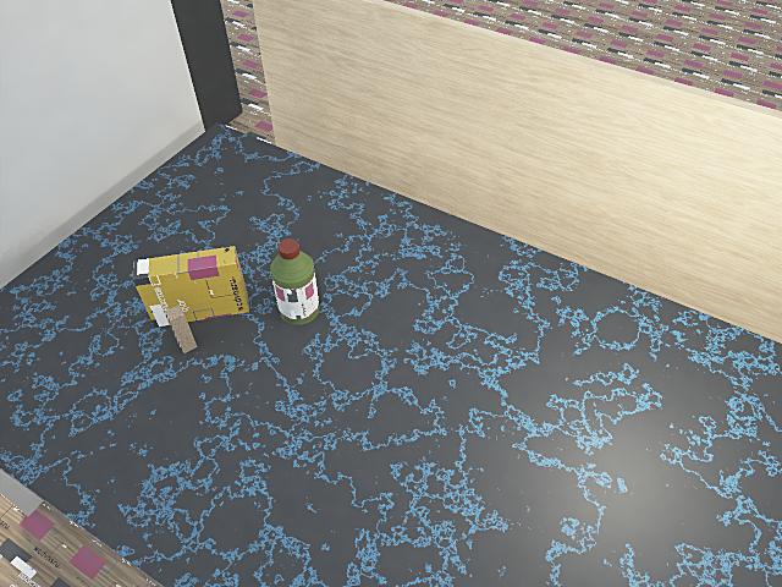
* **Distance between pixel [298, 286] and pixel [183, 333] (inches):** 7.2 inches
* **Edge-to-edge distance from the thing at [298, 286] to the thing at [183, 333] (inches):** 5.3 inches
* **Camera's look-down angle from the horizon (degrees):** 50 deg
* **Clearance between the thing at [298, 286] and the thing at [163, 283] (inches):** 1.9 inches
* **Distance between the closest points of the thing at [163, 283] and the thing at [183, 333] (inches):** 1.3 inches
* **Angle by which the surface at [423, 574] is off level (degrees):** 0 deg
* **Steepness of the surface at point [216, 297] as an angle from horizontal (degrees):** 90 deg
